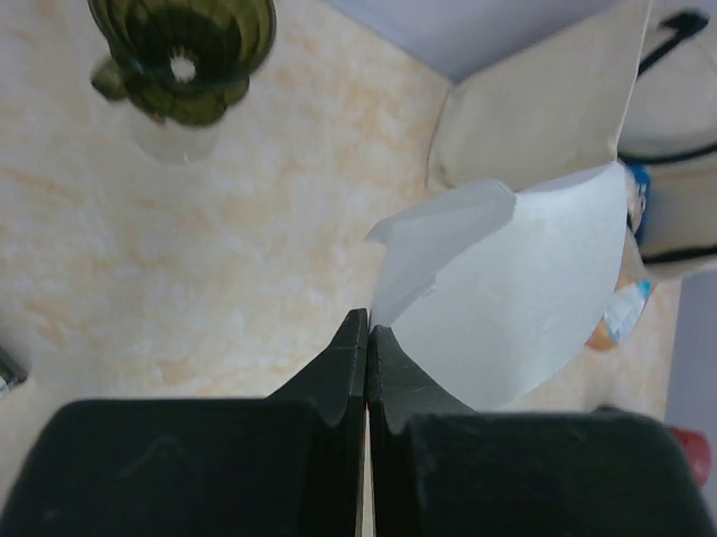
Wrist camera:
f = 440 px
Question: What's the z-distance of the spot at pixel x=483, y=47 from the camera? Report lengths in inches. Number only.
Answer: 21.9

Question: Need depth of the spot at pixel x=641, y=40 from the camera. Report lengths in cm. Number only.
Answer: 35.5

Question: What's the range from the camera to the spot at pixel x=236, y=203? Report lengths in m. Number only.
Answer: 0.470

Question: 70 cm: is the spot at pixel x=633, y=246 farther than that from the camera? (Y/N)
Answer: N

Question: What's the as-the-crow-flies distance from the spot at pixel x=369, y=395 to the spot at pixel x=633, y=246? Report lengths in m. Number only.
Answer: 0.389

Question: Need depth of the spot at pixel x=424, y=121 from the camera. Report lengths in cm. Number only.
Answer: 57.9

